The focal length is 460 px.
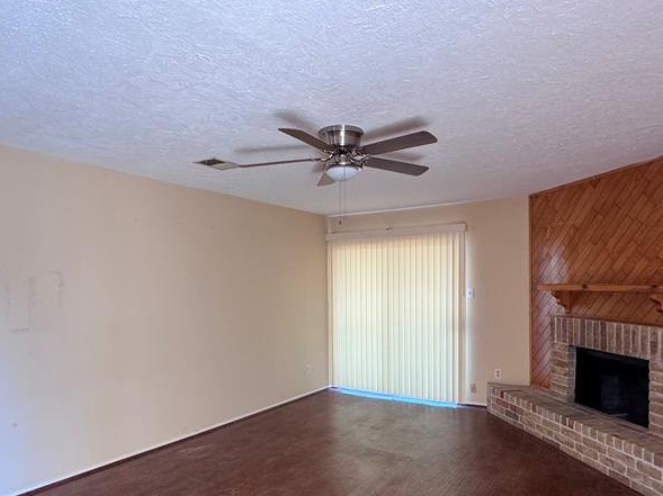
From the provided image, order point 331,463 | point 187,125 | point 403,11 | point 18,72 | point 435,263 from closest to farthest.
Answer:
point 403,11
point 18,72
point 187,125
point 331,463
point 435,263

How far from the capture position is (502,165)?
12.7 feet

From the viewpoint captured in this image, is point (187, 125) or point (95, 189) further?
point (95, 189)

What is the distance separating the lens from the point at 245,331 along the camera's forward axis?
529 centimetres

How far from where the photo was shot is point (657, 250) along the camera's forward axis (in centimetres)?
360

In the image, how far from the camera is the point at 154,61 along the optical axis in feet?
7.06

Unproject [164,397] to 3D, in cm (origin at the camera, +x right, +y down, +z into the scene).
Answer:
(-161, 148, 436)

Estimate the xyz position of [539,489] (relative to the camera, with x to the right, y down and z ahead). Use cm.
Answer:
(157, 183, 318)

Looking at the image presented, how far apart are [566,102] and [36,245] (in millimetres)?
3772

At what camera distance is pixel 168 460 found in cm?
396

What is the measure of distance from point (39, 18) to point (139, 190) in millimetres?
2599

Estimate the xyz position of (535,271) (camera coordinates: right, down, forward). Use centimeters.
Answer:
(228, 29, 499)

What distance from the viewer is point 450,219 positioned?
5.72m

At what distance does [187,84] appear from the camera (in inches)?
93.5

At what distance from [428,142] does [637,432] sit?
293cm

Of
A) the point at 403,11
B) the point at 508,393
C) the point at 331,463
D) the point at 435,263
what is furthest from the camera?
the point at 435,263

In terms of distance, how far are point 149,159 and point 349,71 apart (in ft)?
7.07

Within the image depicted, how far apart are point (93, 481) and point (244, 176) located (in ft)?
9.30

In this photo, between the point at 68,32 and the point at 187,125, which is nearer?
the point at 68,32

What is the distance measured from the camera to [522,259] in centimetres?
513

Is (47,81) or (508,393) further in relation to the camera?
(508,393)

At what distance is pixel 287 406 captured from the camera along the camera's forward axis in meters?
5.68

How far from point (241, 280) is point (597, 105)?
387cm
